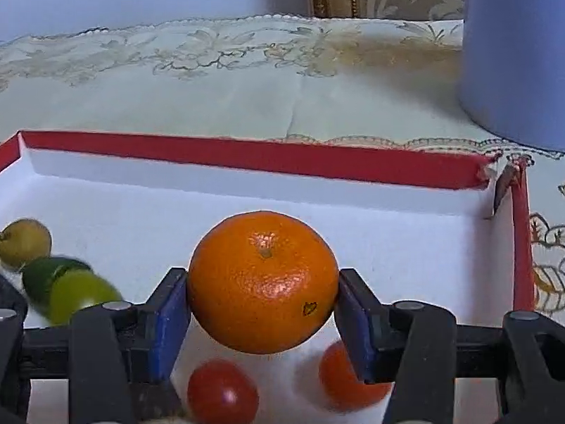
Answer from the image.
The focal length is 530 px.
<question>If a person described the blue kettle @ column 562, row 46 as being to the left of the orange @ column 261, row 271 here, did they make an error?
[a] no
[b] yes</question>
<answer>[b]</answer>
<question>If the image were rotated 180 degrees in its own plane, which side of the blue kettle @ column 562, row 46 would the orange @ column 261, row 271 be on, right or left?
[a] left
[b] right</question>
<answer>[b]</answer>
